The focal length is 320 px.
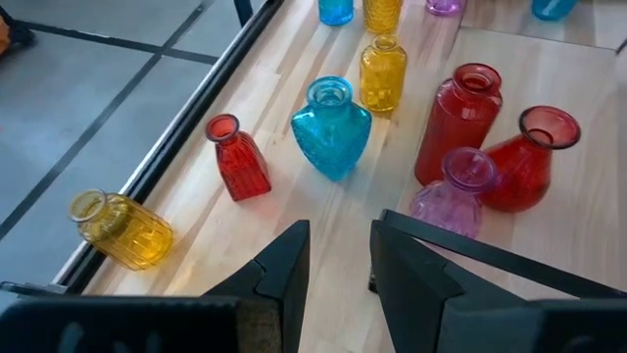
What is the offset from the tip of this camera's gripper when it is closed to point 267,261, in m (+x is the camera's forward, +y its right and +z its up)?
(-0.036, -0.021, 0.000)

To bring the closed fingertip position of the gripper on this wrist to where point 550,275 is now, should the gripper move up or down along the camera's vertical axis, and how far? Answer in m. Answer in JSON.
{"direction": "down", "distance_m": 0.029}

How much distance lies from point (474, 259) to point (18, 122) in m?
2.466

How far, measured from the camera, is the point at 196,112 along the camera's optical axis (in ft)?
1.584

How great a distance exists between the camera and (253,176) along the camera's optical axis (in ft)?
1.243

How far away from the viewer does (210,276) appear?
35.9cm

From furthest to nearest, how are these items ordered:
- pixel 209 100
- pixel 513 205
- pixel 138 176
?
1. pixel 209 100
2. pixel 138 176
3. pixel 513 205

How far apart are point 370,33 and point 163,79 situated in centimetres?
169.5

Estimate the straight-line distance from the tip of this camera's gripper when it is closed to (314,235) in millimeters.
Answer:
267

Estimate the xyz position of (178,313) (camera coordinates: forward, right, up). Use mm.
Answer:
(34, -15, -14)

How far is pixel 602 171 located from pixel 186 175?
49.1cm

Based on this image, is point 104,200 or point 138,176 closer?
point 104,200

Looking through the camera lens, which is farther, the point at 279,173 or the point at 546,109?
the point at 279,173

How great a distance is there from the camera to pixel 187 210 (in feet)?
1.333

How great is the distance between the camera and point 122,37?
215.7 cm

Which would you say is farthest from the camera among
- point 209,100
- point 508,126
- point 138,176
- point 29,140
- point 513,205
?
point 29,140

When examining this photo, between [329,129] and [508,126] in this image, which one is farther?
[508,126]

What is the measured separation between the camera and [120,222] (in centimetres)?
31.2

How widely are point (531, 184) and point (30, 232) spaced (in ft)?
6.171

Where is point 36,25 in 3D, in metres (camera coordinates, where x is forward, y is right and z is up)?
(2.344, -2.079, 1.148)

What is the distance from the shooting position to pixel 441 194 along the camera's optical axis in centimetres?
25.5

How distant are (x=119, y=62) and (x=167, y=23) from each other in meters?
0.448

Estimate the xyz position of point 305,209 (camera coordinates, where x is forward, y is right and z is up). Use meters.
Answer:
(0.391, -0.013, -0.037)

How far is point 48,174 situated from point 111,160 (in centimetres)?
32.4

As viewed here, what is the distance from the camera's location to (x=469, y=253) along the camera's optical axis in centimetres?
16.7

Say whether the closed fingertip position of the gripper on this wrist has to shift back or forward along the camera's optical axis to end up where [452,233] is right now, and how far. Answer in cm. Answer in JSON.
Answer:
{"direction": "forward", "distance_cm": 6.3}

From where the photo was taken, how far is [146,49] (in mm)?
2056
